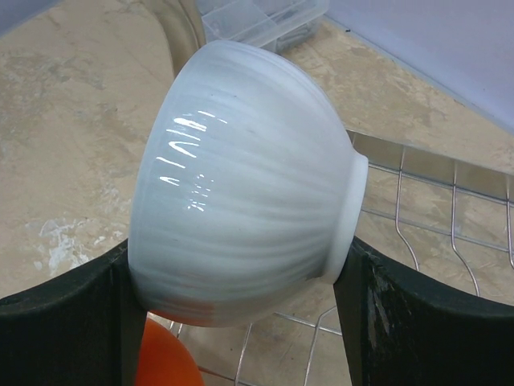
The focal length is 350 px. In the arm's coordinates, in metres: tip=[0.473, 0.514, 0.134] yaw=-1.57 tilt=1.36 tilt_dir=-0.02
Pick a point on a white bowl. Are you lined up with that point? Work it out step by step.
White bowl: pixel (253, 172)
Where the gripper would land if lowered vertically: (242, 234)
Offset right in the picture ~ 0.000 m
Offset up in the picture ~ -0.004 m
Picture right, in the arm's axes = (cos(yaw), sin(yaw)) = (cos(-1.57), sin(-1.57)) = (0.001, -1.000)
Picture up, in the arm's axes = (-sin(yaw), cos(yaw)) = (1.000, 0.001)
Move = offset right * picture right + offset up * picture up = 0.000 * (0.001, -1.000) + (-0.004) * (1.000, 0.001) = (-0.004, 0.000) m
Target = tip + move = (0.473, 0.514) + (-0.004, 0.000) = (0.469, 0.514) m
Length of the move = sqrt((-0.004)**2 + 0.000**2) = 0.004 m
Lined up (within 0.02 m)? 0.004 < 0.02, so yes
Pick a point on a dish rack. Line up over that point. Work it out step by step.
Dish rack: pixel (477, 225)
Where the gripper would land if lowered vertically: (242, 234)
Offset right in the picture ~ 0.200 m
Offset up in the picture ~ 0.054 m
Picture right, in the arm's axes = (cos(yaw), sin(yaw)) = (cos(-1.57), sin(-1.57)) = (0.001, -1.000)
Picture up, in the arm's axes = (-sin(yaw), cos(yaw)) = (1.000, 0.001)
Move = offset right * picture right + offset up * picture up = 0.200 * (0.001, -1.000) + 0.054 * (1.000, 0.001) = (0.054, -0.200) m
Target = tip + move = (0.473, 0.514) + (0.054, -0.200) = (0.527, 0.314) m
Length of the move = sqrt(0.054**2 + (-0.200)**2) = 0.207 m
Lined up already (within 0.02 m)? 0.207 >= 0.02, so no
